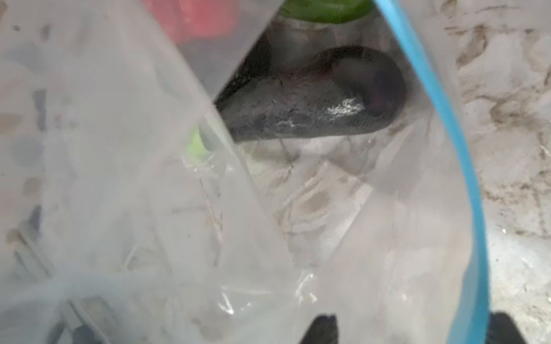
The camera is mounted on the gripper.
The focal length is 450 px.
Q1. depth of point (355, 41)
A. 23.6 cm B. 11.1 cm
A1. A. 23.6 cm

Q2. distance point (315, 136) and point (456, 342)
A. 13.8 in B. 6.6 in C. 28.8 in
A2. B. 6.6 in

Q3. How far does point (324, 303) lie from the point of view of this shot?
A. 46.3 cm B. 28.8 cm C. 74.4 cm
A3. B. 28.8 cm

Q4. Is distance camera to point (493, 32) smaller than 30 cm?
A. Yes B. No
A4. A. Yes

